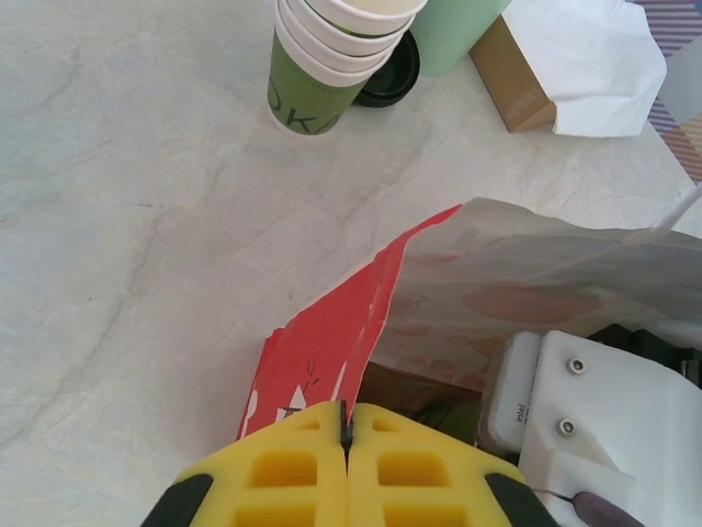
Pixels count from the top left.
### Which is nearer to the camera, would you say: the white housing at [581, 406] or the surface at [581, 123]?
It looks like the white housing at [581, 406] is nearer.

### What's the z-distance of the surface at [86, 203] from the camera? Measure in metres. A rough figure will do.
Depth: 0.31 metres.

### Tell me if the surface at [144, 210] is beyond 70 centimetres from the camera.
Nope

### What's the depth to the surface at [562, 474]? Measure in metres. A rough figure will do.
Estimated at 0.12 metres.

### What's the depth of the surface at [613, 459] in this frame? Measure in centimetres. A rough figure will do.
That's 12 centimetres.

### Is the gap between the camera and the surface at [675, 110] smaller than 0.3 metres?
Nope

